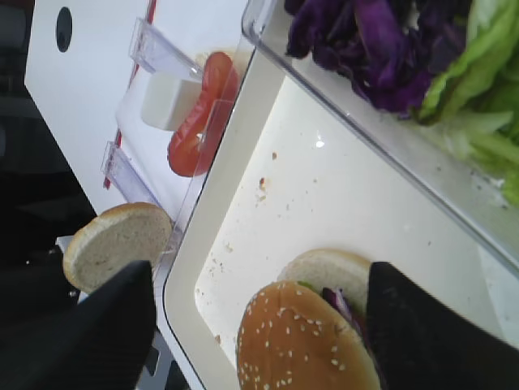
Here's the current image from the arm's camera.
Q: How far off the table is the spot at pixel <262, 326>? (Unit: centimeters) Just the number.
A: 6.0
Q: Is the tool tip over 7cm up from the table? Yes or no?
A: Yes.
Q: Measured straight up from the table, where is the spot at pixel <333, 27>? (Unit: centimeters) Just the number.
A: 2.4
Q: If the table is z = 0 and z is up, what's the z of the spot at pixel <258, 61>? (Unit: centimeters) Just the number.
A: 2.1
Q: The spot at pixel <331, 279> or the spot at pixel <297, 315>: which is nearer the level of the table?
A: spot at pixel <331, 279>
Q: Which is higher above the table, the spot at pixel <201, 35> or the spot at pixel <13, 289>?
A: spot at pixel <13, 289>
